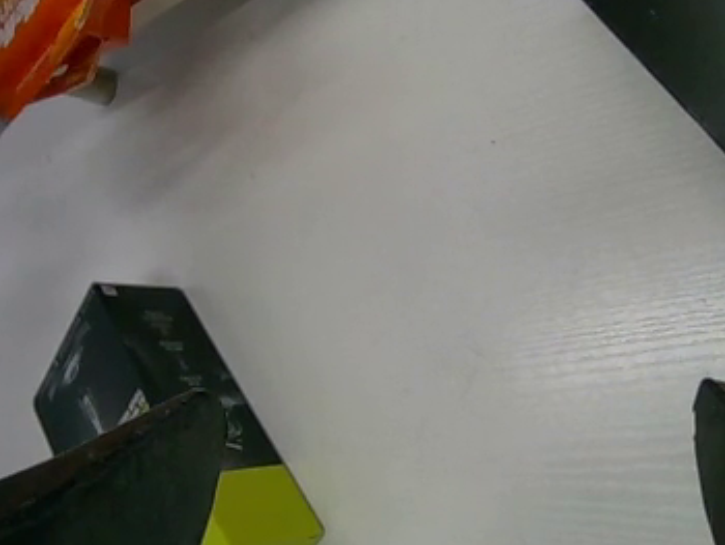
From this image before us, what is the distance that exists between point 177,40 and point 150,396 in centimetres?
23.1

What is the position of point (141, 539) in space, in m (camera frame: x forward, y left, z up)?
(0.119, 0.031, -0.038)

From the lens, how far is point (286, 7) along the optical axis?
0.454 metres

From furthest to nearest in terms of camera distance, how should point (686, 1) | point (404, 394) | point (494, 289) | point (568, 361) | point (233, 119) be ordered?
1. point (233, 119)
2. point (404, 394)
3. point (494, 289)
4. point (568, 361)
5. point (686, 1)

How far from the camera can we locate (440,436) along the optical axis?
0.356 metres

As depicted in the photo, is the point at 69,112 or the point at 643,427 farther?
the point at 69,112

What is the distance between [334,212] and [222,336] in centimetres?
10.6

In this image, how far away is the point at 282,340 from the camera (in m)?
0.434

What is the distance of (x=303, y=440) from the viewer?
16.45 inches

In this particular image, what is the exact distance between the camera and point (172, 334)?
462 millimetres

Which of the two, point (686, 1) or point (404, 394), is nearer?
point (686, 1)

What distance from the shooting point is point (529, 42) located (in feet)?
1.113

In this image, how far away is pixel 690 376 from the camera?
0.908 ft

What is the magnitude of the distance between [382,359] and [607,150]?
14.4 cm

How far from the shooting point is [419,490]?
1.185ft

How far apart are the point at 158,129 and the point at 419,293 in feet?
0.799

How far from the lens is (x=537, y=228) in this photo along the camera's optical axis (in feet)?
1.079

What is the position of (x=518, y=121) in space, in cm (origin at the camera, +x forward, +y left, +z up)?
(34.0, -6.6, 6.3)

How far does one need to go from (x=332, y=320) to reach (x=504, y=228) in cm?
11.0

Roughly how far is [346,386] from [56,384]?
181 millimetres

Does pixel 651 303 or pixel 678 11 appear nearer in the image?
pixel 678 11

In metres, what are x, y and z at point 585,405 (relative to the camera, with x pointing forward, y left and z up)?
(0.306, -0.086, -0.051)

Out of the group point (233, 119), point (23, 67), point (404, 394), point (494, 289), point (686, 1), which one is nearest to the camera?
point (686, 1)
